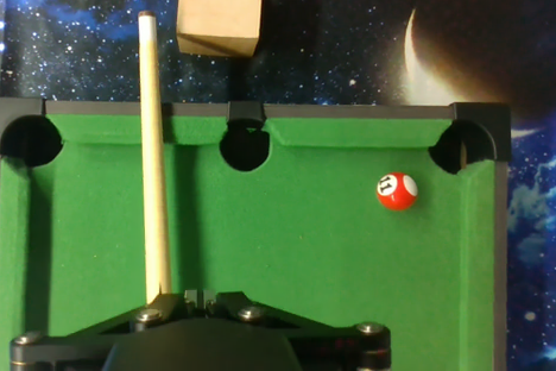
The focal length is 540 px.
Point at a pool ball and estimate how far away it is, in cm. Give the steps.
Position in the image: (397, 192)
Opposite edges: (377, 191), (417, 191)
Apparent size = 417 − 377 = 40 px
Real size ≈ 2.5 cm
Depth = focal length × real size ÷ apparent size = 540 × 2.5 ÷ 40 = 33.8 cm
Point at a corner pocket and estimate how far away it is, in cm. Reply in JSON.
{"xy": [454, 144], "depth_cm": 38.1}
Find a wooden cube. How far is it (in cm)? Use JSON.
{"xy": [221, 1], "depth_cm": 37.3}
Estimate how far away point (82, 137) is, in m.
0.36
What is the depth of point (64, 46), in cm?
43.0
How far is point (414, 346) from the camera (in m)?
0.37
